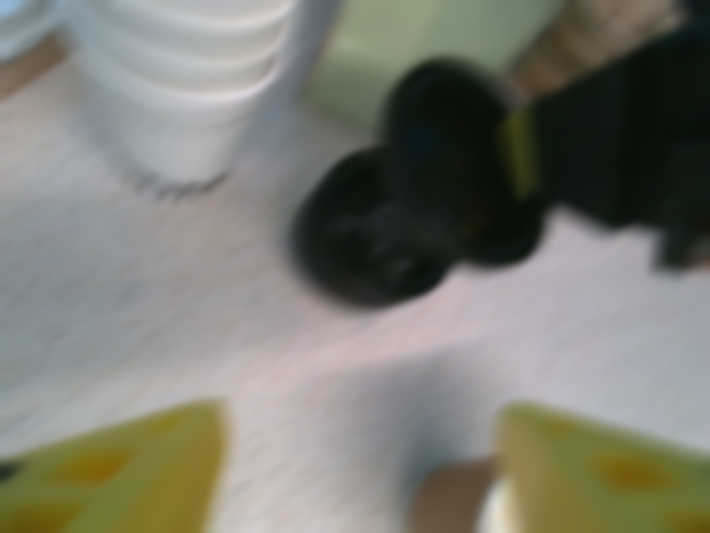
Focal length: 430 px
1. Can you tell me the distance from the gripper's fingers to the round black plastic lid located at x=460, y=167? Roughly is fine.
The gap is 15 cm.
